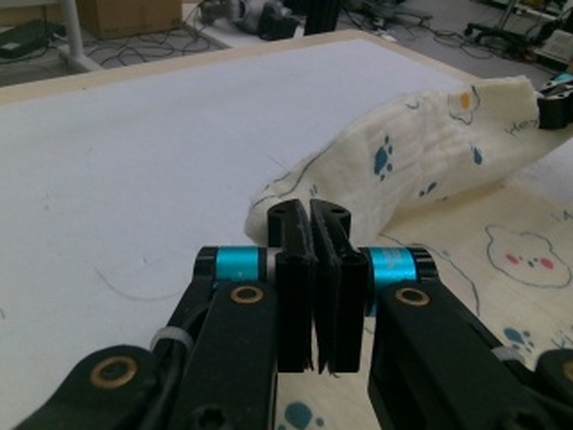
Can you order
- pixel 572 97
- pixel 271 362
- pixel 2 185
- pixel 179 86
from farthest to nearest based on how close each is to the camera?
pixel 179 86 > pixel 572 97 > pixel 2 185 > pixel 271 362

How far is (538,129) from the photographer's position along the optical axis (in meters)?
0.27

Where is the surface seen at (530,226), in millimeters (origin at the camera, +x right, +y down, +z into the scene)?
(172, 8, 282)

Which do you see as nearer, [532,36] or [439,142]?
[439,142]

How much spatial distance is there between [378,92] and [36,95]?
0.33m

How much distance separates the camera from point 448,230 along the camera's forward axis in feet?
0.86

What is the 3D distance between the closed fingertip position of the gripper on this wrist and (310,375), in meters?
0.09

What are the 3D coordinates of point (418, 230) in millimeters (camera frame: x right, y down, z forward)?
(85, 10, 257)

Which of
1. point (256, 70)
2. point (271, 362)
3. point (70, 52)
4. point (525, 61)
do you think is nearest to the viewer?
point (271, 362)

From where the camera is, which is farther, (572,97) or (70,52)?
(70,52)

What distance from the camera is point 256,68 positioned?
419mm

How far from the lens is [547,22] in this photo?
3055 millimetres

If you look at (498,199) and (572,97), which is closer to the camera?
(572,97)

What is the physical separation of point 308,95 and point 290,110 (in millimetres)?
42

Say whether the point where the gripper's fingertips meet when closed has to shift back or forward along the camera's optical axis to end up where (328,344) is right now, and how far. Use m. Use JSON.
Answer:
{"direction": "back", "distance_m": 0.032}

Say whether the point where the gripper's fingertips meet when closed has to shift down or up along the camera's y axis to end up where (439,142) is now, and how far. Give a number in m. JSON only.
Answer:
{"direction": "up", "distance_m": 0.049}

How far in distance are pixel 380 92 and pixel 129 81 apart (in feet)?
0.84

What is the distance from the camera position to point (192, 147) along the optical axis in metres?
0.29

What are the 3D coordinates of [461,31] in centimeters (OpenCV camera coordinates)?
(145.4, -153.5, 330.4)

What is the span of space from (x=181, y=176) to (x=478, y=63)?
303.1 cm

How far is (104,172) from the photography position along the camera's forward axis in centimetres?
24.9

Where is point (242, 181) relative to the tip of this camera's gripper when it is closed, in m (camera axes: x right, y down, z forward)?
(-0.034, -0.030, 0.152)

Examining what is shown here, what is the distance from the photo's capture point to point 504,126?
256 mm

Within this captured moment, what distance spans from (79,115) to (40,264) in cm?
15.3

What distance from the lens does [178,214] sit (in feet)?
0.76

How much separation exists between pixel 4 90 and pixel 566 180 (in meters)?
0.48

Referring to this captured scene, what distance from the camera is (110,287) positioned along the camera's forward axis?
0.608 ft
